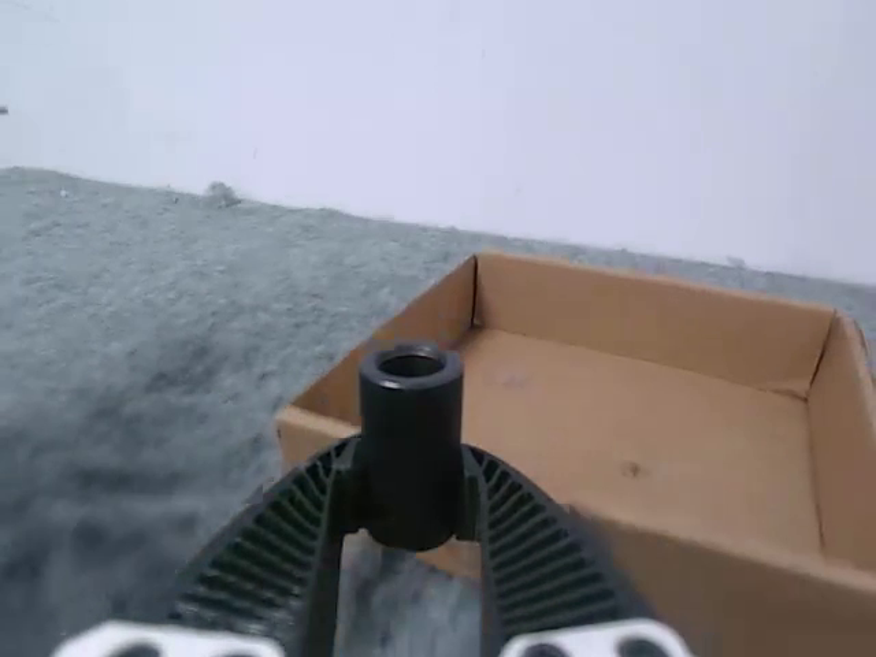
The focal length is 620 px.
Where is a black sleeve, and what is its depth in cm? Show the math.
Position in the image: (412, 444)
Opposite edges: (408, 342), (408, 549)
Apparent span = 549 - 342 = 207 px
Actual span: about 4.1 cm
Depth = focal length * actual span / apparent span = 620 * 4.1 / 207 = 12.3 cm
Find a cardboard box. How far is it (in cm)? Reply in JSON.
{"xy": [643, 453], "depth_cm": 25.4}
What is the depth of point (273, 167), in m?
0.57
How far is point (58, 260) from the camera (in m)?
0.42
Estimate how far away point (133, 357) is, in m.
0.29
